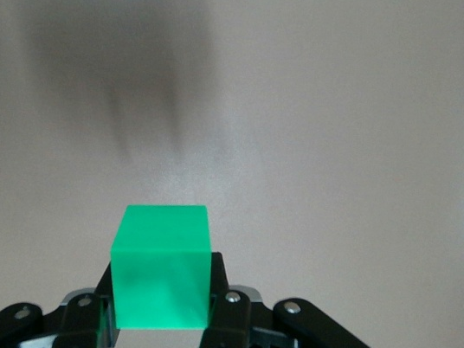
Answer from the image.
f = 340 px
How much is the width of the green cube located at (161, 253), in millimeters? 34 millimeters.
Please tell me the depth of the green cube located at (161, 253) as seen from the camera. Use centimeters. 11.2 centimeters.
